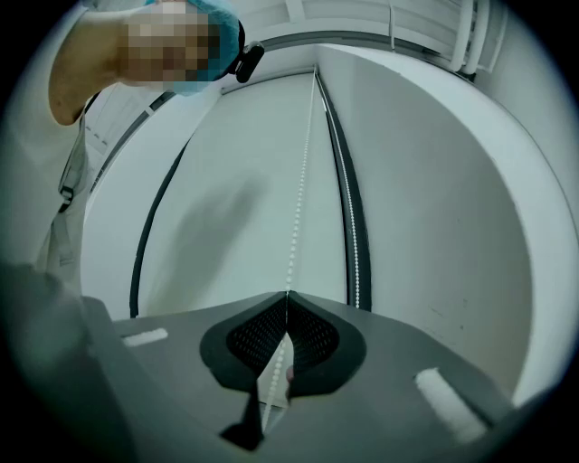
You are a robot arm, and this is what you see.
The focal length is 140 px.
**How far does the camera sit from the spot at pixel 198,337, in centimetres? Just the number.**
4.3

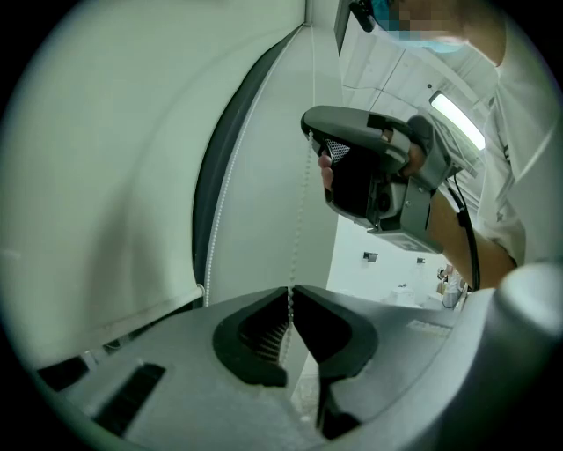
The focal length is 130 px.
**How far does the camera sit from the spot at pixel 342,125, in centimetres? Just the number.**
9.2

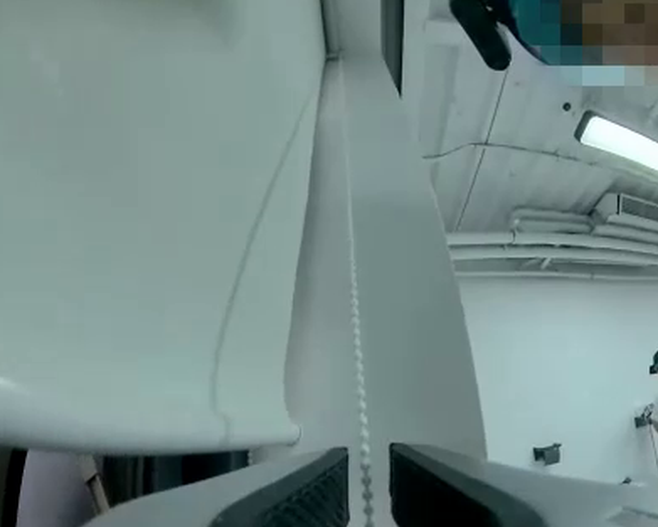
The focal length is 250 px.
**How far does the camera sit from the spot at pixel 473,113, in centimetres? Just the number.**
121.7

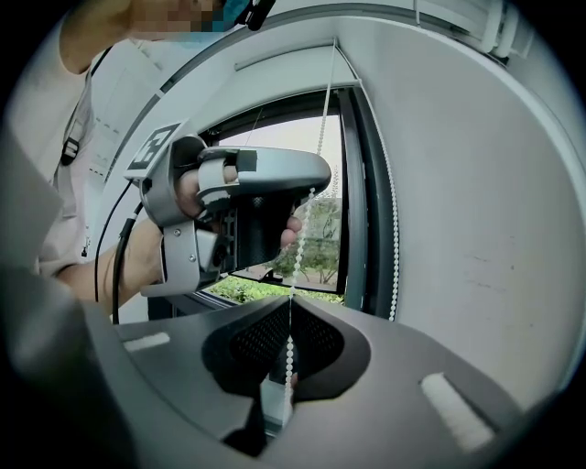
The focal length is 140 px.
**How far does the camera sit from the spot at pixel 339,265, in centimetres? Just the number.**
53.5

